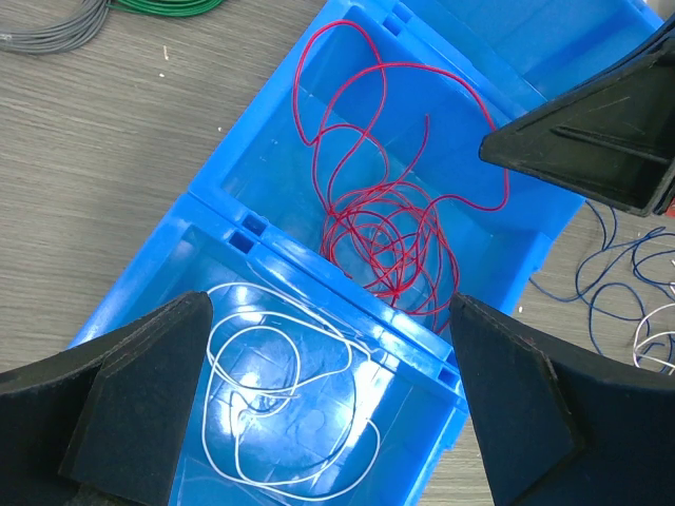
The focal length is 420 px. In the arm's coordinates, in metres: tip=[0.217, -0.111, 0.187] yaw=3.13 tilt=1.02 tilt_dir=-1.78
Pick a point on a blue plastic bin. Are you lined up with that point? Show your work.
Blue plastic bin: at (404, 411)
Going straight down, the gripper lands at: (262, 304)
Error right in the image ~ 0.113 m
Error up in the image ~ -0.085 m
Image right, in the arm's axes = (cos(yaw), sin(yaw)) = (cos(3.13), sin(3.13)) = (-1.000, 0.012)
Image up, in the arm's axes = (-sin(yaw), cos(yaw)) = (-0.012, -1.000)
Move = error right * image right + error up * image up = 0.113 * (-1.000, 0.012) + (-0.085) * (-0.012, -1.000) = (-0.112, 0.086) m
New position = tip + move = (0.217, -0.111) + (-0.112, 0.086) = (0.105, -0.025) m
Length of the move = sqrt((-0.112)**2 + 0.086**2) = 0.141 m
Lined up (within 0.02 m)? 0.141 >= 0.02, so no
